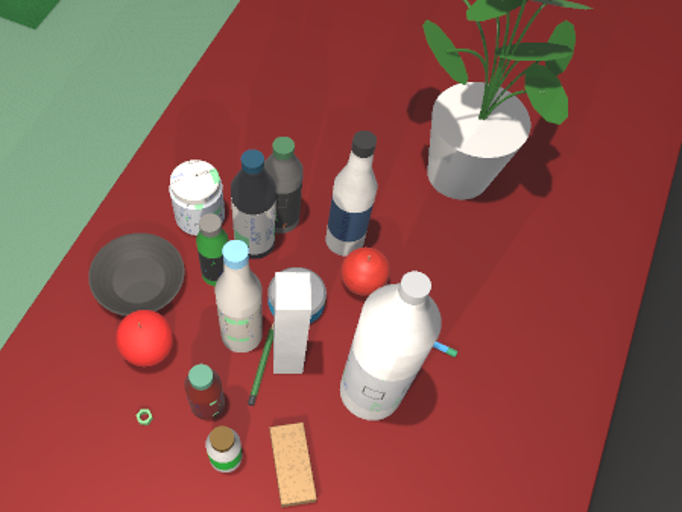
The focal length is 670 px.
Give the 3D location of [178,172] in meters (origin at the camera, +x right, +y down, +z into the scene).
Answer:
(-0.240, -0.122, 0.985)

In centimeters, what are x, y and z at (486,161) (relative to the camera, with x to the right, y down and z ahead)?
(20.8, -13.3, 101.8)

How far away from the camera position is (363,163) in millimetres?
887

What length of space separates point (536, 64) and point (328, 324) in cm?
45.9

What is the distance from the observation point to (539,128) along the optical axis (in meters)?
1.223

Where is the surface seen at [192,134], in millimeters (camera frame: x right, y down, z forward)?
(-254, -204, 1146)

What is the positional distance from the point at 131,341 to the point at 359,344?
318 mm

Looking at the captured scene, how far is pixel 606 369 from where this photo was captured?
996 millimetres

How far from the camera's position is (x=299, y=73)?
1.239 m

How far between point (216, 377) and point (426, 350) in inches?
10.93

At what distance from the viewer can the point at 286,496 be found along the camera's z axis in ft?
2.724

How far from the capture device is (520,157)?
1186 millimetres

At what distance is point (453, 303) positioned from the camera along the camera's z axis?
102.8 centimetres

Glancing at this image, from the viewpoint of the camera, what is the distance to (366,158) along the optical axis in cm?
88.2

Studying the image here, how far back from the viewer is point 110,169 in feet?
6.221
